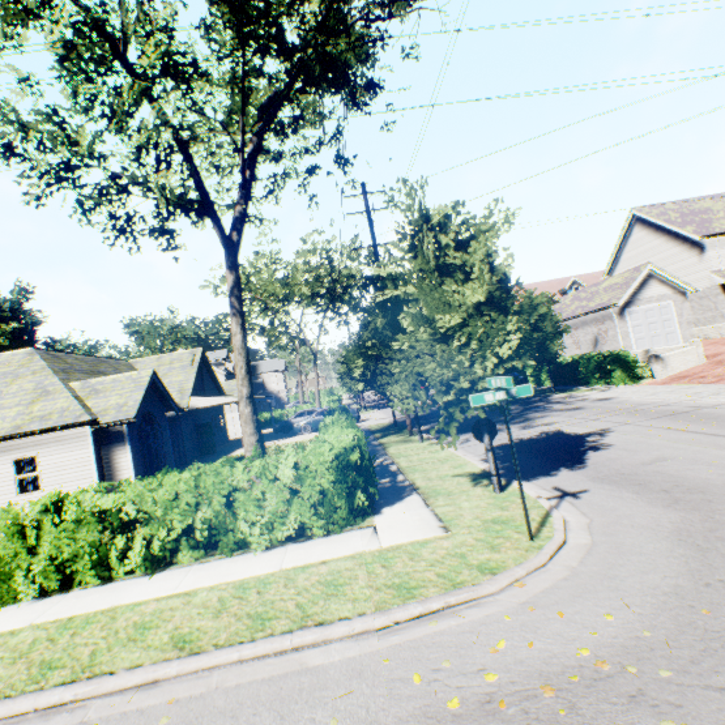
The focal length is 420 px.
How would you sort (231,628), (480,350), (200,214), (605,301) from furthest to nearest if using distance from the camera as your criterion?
1. (605,301)
2. (200,214)
3. (480,350)
4. (231,628)

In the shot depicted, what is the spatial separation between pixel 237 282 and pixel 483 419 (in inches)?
398

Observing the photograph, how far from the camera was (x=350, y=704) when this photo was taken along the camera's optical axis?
389 centimetres

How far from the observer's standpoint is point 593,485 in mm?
8444

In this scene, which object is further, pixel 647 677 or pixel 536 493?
pixel 536 493

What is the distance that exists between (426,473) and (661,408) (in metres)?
9.57

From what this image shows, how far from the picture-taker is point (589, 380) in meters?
25.6

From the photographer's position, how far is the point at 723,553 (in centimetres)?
512

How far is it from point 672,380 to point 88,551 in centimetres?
2463

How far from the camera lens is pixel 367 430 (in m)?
24.6

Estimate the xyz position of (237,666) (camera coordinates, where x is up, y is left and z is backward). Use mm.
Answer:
(-3447, 1421, -4780)

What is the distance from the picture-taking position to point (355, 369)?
40073 mm

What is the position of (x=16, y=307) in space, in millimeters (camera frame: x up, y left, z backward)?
(9776, 61437, -74176)

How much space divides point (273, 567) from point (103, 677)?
2694mm

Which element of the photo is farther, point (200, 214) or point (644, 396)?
point (644, 396)

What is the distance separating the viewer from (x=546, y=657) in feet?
13.0

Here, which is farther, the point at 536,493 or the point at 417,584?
the point at 536,493

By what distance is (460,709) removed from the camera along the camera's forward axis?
359 centimetres

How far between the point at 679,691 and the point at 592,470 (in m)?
6.61

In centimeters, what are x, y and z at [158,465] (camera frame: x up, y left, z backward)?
(-498, 986, -2031)

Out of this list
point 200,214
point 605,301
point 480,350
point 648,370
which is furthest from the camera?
point 605,301

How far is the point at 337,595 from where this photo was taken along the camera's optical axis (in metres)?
5.74

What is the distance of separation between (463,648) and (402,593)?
4.02 feet
